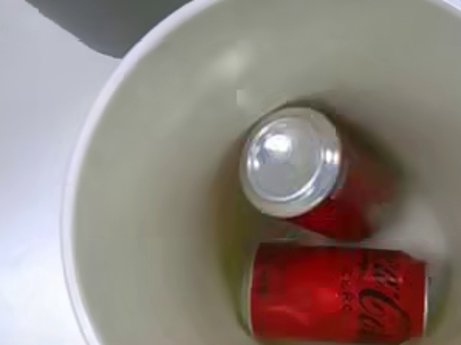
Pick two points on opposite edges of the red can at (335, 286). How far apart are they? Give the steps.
Physical size: about 5.6 cm
Edges: (333, 340), (338, 246)
Apparent size = sqrt((338 - 333)^2 + (340 - 246)^2) = 94 px
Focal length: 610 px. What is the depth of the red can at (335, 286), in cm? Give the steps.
Distance = focal length * physical size / apparent size = 610 * 5.6 / 94 = 36.3 cm
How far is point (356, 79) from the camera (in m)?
0.30
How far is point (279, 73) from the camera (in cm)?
30.0
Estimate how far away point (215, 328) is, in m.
0.34
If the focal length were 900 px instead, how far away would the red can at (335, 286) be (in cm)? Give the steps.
Distance = focal length * physical size / apparent size = 900 * 5.6 / 94 = 53.6 cm
